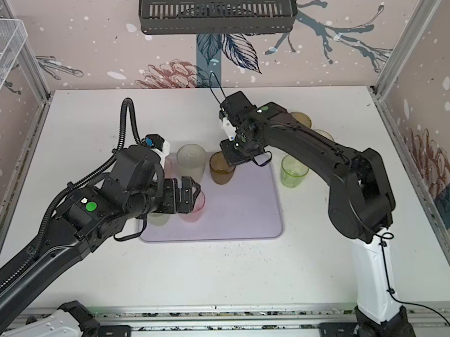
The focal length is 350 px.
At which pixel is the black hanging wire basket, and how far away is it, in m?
(163, 10), 0.947 m
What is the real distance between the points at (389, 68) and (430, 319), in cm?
78.0
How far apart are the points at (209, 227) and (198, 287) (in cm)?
14.7
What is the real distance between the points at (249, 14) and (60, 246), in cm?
84.4
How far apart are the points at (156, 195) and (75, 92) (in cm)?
75.1
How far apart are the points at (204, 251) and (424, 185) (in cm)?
68.6
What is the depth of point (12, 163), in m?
1.098
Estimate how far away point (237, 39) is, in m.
1.122
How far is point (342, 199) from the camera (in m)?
0.545
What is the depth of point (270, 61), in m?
1.186
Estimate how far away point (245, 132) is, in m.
0.733
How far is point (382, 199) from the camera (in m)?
0.575
